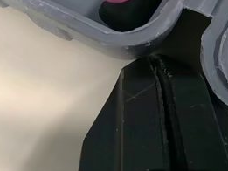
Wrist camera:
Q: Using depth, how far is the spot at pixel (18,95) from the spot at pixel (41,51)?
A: 1.4 cm.
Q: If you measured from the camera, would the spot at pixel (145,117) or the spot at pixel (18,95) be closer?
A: The spot at pixel (145,117).
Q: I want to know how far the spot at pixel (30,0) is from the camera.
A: 9.1 cm.
